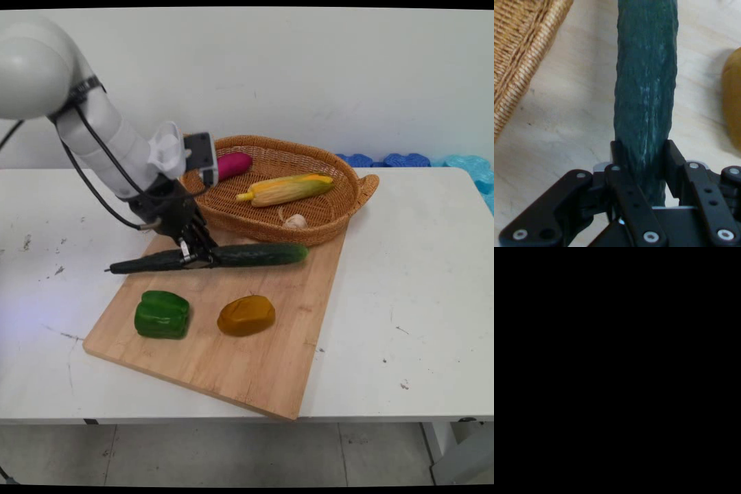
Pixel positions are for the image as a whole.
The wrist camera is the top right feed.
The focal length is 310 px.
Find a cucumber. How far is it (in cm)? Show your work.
Location: (646, 98)
Endpoints: (615, 101), (673, 103)
Apparent size = √((673 − 615)² + (103 − 101)²) = 58 px
Physical size ≈ 3.5 cm
Depth = focal length × physical size ÷ apparent size = 310 × 3.5 ÷ 58 = 18.7 cm
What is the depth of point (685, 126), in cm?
27.4
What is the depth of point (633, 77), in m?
0.183
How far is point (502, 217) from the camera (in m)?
0.280
